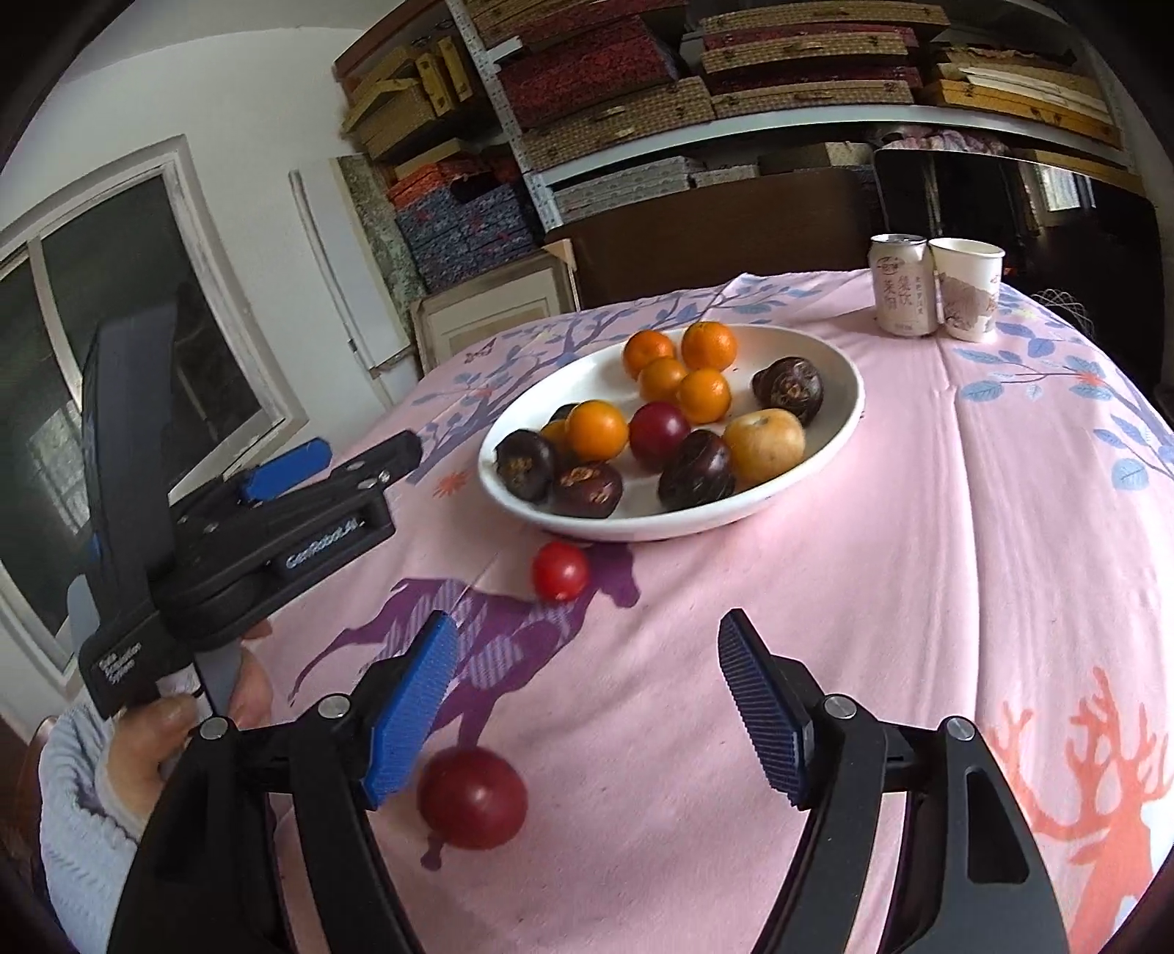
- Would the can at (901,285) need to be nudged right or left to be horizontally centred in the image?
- Left.
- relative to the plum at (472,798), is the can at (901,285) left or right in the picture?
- Right.
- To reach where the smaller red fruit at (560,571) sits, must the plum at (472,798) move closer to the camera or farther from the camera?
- Farther.
